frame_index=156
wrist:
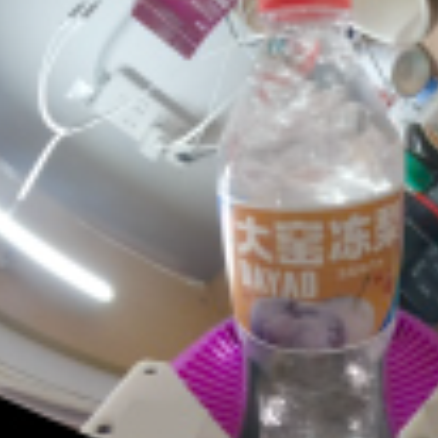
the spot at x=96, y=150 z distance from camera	64.0 cm
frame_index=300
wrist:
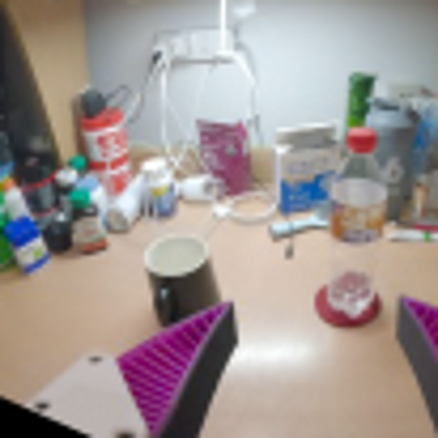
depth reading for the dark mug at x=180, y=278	46.4 cm
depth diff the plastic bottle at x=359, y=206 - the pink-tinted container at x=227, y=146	-35.5 cm
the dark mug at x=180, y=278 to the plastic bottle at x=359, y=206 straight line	23.3 cm
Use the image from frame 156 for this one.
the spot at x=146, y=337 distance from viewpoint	47.4 cm
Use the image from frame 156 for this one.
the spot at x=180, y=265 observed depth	81.3 cm
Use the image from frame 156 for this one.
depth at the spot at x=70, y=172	65.0 cm
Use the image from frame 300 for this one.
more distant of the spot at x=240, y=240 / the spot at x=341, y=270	the spot at x=240, y=240
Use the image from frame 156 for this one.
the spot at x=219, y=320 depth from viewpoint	62.4 cm
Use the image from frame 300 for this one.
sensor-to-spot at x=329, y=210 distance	69.0 cm
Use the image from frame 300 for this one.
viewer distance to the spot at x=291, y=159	65.0 cm
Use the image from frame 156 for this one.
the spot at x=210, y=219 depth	76.2 cm
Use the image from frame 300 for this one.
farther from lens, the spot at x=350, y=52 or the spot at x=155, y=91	the spot at x=155, y=91
